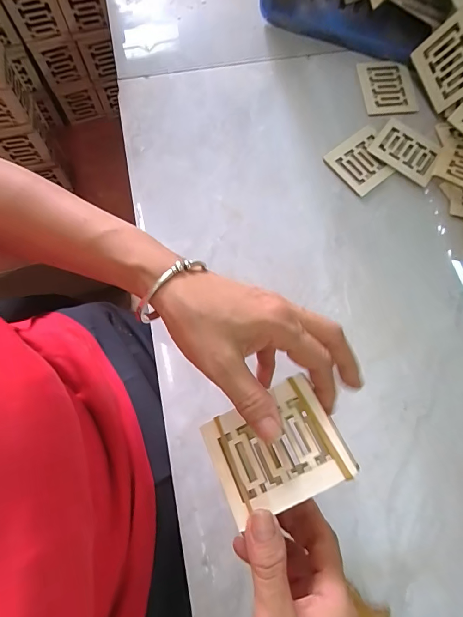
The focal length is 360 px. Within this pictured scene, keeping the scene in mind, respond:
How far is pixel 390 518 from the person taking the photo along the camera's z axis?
34.0 cm

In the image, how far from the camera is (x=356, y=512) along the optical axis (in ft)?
1.116

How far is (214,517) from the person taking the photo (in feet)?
1.088

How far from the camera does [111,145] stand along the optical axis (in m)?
0.707

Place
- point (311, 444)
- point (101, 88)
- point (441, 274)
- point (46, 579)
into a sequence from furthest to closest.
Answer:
1. point (101, 88)
2. point (441, 274)
3. point (311, 444)
4. point (46, 579)

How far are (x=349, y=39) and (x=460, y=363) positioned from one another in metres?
0.427

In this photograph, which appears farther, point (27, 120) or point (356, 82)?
point (27, 120)

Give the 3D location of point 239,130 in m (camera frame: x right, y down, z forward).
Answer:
(0.009, -0.215, 0.438)

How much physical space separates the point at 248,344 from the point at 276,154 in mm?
297

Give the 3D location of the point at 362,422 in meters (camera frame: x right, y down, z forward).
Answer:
(0.129, 0.113, 0.360)

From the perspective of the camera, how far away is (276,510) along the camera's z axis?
0.219 m

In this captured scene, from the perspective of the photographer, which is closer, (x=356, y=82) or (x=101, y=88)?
(x=356, y=82)

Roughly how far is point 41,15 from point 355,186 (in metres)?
0.504

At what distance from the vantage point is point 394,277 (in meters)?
0.407

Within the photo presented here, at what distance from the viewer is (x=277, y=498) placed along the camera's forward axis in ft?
0.726

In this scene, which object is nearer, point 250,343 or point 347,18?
point 250,343

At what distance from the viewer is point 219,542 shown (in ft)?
1.069

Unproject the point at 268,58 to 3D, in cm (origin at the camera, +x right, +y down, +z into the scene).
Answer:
(4.9, -32.6, 47.5)

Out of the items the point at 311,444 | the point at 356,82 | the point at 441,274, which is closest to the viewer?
the point at 311,444

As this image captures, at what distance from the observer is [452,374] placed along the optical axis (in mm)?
376

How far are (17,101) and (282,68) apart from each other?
350 millimetres

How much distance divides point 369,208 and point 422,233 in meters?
0.065

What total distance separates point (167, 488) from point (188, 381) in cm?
10.8
